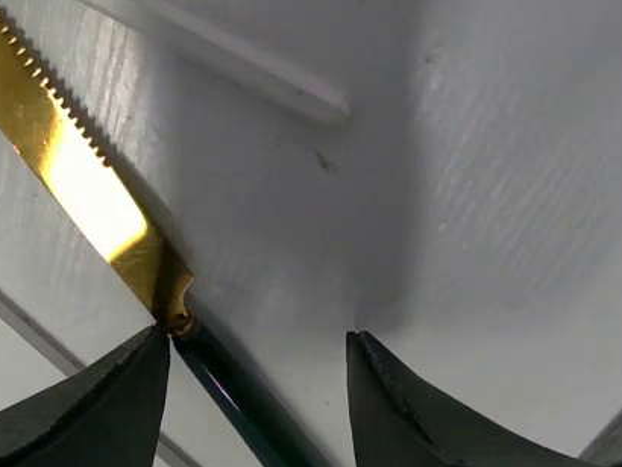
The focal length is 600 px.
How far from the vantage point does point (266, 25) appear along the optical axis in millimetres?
116

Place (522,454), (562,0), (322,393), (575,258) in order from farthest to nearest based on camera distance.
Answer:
(322,393) → (575,258) → (562,0) → (522,454)

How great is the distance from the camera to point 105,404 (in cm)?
9.7

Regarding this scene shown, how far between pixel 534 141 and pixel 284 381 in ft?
0.29

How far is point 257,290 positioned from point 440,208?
1.90 inches

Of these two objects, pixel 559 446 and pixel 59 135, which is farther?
pixel 559 446

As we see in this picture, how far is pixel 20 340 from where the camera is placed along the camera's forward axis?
0.15m

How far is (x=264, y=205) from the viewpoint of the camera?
13.6cm

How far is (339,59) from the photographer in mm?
120

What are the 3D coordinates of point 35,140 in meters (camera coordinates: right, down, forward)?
(-0.059, -0.020, 0.125)

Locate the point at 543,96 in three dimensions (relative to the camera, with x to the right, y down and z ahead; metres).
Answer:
(0.047, -0.028, 0.125)

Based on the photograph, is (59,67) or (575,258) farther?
(575,258)

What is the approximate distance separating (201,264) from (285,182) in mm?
30

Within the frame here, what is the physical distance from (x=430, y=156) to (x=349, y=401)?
68 millimetres

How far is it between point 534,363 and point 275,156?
0.09 metres

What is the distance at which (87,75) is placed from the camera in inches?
4.71

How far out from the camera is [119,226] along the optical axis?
0.445 feet

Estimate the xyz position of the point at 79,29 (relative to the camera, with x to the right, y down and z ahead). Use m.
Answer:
(-0.045, -0.040, 0.115)

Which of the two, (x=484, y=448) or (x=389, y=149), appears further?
(x=389, y=149)

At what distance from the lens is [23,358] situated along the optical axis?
0.515 ft

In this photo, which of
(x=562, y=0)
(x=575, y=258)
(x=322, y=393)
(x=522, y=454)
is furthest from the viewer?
(x=322, y=393)

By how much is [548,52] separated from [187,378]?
0.389 feet

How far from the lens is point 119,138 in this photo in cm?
12.7
